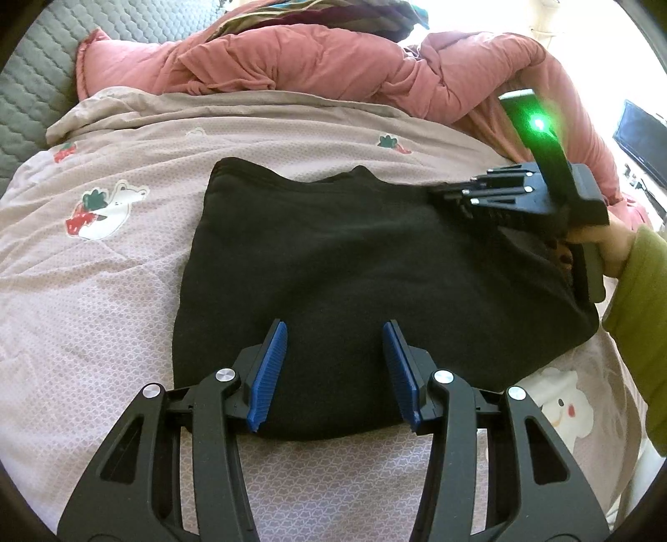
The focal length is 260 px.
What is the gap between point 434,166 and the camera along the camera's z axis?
365 mm

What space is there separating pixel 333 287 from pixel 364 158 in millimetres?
246

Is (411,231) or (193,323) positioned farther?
(411,231)

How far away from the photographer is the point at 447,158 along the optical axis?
1.385ft

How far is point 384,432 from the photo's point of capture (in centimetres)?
10.7

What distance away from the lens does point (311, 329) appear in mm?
126

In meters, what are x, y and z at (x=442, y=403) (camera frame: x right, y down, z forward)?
(0.033, 0.042, 0.065)

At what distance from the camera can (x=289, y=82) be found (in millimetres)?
382

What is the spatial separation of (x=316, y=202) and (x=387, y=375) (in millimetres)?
146

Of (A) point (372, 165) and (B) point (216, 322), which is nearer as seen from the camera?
(B) point (216, 322)

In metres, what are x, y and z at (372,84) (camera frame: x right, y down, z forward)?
(0.080, -0.366, 0.418)

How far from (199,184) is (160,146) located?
127 mm

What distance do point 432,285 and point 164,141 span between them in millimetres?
374

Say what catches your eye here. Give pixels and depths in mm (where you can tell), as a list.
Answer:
- pale pink bedsheet [125,292]: 130 mm
- black garment [334,267]: 153 mm
- rumpled salmon-pink quilt [313,58]: 362 mm
- olive-green sleeve [642,325]

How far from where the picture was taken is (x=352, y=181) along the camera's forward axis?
25.3 cm

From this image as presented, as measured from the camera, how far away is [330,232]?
6.89 inches

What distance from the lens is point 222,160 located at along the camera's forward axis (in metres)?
0.20

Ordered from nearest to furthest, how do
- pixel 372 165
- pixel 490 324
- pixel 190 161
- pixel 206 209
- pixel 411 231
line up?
pixel 490 324 → pixel 206 209 → pixel 411 231 → pixel 190 161 → pixel 372 165
